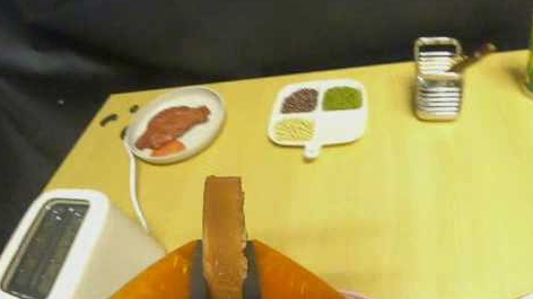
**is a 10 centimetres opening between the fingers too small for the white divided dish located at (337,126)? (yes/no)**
Yes

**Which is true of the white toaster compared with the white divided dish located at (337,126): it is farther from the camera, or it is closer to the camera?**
Closer

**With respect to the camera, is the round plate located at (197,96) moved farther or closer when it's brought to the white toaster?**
Closer

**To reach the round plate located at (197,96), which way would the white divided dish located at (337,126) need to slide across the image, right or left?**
Left

